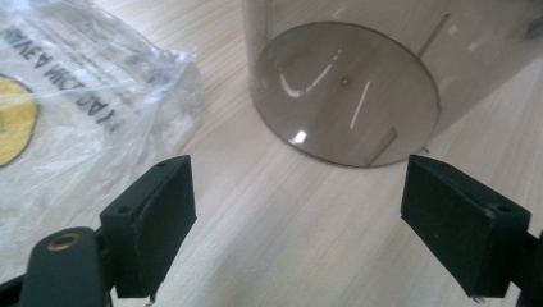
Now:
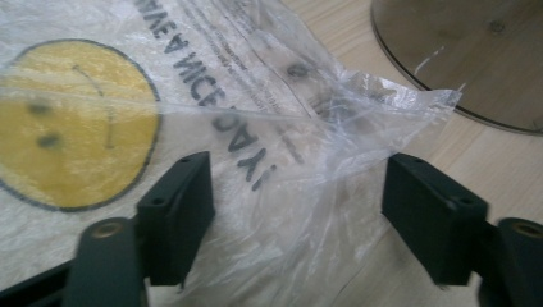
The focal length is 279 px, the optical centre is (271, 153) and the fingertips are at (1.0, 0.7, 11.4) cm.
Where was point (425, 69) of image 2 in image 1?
[291, 122]
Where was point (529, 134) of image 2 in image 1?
[364, 168]
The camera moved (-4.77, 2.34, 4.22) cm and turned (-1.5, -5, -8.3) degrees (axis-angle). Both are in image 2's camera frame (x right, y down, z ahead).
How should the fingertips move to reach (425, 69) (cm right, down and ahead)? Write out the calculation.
Match in image 1: (291, 122)
Lens distortion: small
Without the rotation = (291, 122) rotated by (1.5, 5, 8.3) degrees = (321, 119)
Shift in x = 321 − 425 = -104 px
Pixels from centre = 321 − 271 = 50 px
Depth = (focal length × move right − pixels from centre × move ahead) / shift = (279 × (-4.77) − 50 × 4.22) / (-104) = (-1330.83 − 211) / (-104) = -1541.83 / (-104) = 14.8 cm
Right of the camera = (x − centre x) × depth / focal length = (425 − 271) × 14.8 / 279 = 8.2 cm
Down from the camera = (y − centre y) × depth / focal length = (69 − 153) × 14.8 / 279 = -4.5 cm
Offset = (right, down, depth) − fingertips = (8.2, -4.5, 14.8) − (1.0, 0.7, 11.4) = (7.2, -5.2, 3.4) cm
If I closed now, would that point be between the fingertips? no
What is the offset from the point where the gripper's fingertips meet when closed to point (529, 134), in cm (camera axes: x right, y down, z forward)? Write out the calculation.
Match in image 1: (364, 168)
Lens distortion: small
Without the rotation = (364, 168) rotated by (1.5, 5, 8.3) degrees = (389, 177)
Shift in x = 389 − 529 = -140 px
Pixels from centre = 389 − 271 = 118 px
Depth = (focal length × move right − pixels from centre × move ahead) / shift = (279 × (-4.77) − 118 × 4.22) / (-140) = (-1330.83 − 497.96) / (-140) = -1828.79 / (-140) = 13.1 cm
Right of the camera = (x − centre x) × depth / focal length = (529 − 271) × 13.1 / 279 = 12.1 cm
Down from the camera = (y − centre y) × depth / focal length = (134 − 153) × 13.1 / 279 = -0.9 cm
Offset = (right, down, depth) − fingertips = (12.1, -0.9, 13.1) − (1.0, 0.7, 11.4) = (11.1, -1.6, 1.7) cm
If I closed now, would that point be between the fingertips? no
